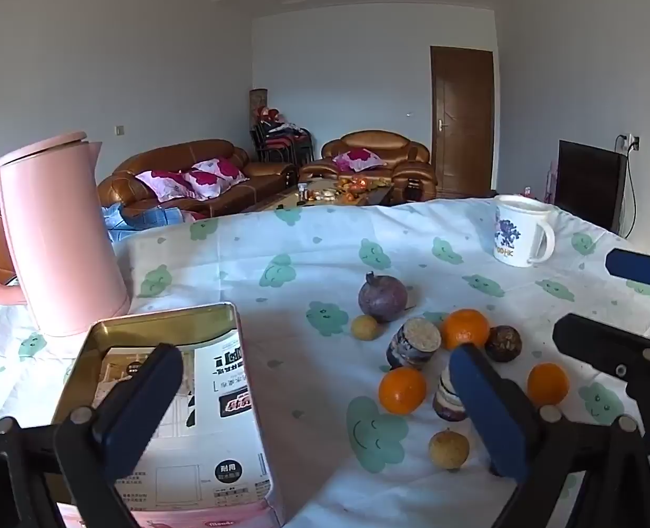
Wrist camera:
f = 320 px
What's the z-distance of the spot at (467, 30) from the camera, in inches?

126.1 inches

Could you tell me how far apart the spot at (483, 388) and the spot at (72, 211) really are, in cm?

37.2 centimeters

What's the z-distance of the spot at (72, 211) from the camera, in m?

0.260 meters

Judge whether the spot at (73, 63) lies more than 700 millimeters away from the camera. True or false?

true

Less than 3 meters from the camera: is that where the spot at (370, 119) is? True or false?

false

